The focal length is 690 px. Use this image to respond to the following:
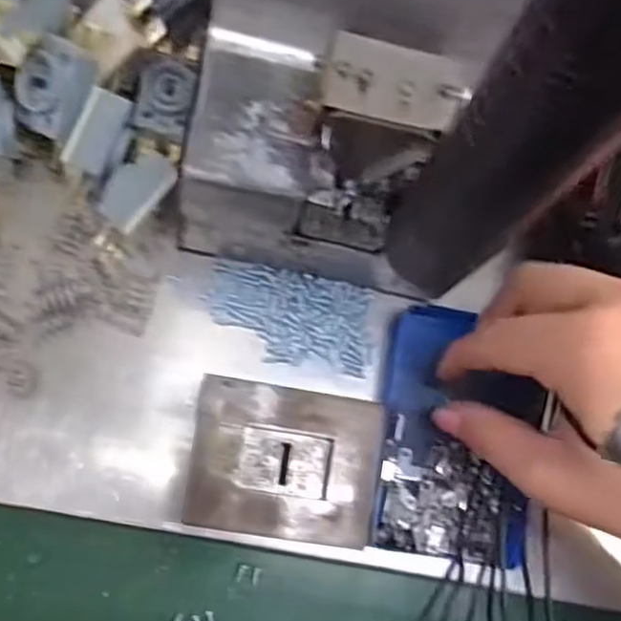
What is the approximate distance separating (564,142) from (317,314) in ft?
0.57

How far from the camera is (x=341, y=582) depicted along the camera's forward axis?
31.8 centimetres

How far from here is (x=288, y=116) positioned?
10.52 inches

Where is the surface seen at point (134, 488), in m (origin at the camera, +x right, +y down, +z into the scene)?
(-0.081, 0.081, 0.302)

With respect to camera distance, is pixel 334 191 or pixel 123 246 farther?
pixel 123 246

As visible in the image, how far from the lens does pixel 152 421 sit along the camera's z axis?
311 millimetres

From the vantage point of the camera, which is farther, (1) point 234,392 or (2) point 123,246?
(2) point 123,246

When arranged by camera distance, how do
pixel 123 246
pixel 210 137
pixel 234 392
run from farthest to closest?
1. pixel 123 246
2. pixel 234 392
3. pixel 210 137

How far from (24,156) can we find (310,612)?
250 millimetres

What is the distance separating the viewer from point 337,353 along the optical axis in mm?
330

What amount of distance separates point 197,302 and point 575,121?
195mm

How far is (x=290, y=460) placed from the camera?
0.971 ft

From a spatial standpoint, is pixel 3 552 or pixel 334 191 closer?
pixel 334 191

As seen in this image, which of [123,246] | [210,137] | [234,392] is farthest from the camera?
[123,246]

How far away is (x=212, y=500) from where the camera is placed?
27.6 cm

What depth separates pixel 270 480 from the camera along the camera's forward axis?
29.1 centimetres

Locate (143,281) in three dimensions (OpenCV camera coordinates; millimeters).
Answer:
(-76, -11, 319)

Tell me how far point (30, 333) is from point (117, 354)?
0.04 metres

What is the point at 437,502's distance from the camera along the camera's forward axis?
31.2 centimetres

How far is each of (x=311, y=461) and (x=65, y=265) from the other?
139 millimetres

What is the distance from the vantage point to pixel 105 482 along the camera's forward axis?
0.30 m

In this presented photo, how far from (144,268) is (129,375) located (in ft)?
0.16

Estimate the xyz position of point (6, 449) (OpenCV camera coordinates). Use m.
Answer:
(-0.134, 0.061, 0.289)
